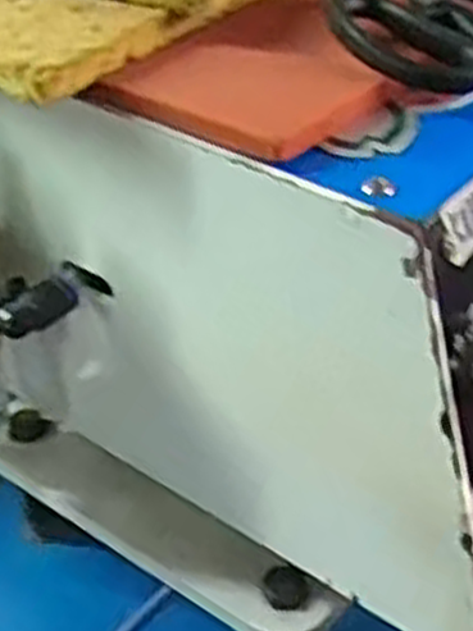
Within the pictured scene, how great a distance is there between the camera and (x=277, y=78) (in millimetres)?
321

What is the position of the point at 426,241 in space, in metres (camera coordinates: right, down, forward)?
(0.050, -0.020, 0.267)

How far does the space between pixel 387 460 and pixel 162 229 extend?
103mm

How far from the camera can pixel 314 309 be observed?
0.30 metres

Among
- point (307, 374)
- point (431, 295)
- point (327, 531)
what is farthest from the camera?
point (327, 531)

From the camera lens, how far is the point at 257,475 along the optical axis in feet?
1.20

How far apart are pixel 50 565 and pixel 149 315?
0.637 ft

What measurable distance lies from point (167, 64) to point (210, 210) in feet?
0.18

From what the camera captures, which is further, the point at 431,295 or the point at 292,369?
the point at 292,369

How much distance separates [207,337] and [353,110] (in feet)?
0.30

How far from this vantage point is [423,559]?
0.33 meters

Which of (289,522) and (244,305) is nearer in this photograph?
(244,305)

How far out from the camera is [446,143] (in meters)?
0.30

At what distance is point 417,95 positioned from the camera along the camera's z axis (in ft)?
1.03

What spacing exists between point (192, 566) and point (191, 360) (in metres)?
0.10

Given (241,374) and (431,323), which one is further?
(241,374)

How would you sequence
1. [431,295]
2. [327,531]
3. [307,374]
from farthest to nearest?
[327,531]
[307,374]
[431,295]

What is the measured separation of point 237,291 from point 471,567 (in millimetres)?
112

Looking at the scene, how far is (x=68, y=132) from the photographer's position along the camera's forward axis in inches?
13.30

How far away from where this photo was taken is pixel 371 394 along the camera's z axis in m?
0.30

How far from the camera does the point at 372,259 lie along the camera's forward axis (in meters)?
0.28

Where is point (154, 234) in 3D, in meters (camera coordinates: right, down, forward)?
(-0.027, -0.026, 0.337)

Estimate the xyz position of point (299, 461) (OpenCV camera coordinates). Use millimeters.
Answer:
(21, 49, 346)
